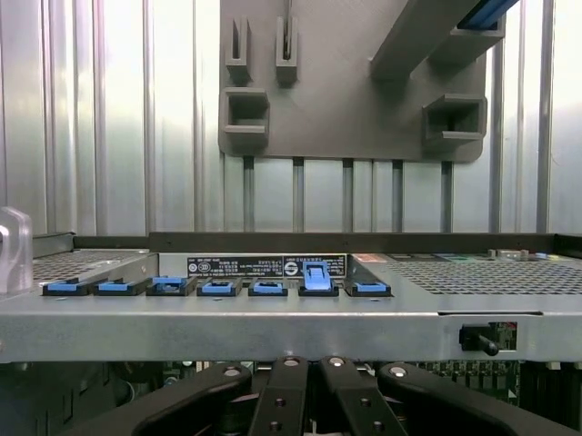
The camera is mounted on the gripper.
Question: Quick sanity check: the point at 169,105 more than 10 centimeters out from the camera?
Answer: yes

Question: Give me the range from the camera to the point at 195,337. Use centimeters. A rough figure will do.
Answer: The depth is 12 centimeters.

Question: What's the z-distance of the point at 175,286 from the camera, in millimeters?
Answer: I'd estimate 145 millimeters.

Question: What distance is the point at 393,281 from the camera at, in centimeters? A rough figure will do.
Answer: Close to 17 centimeters.

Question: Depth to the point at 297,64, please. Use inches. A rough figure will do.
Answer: 11 inches or so.

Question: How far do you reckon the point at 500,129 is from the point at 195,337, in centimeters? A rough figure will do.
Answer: That's roughly 29 centimeters.

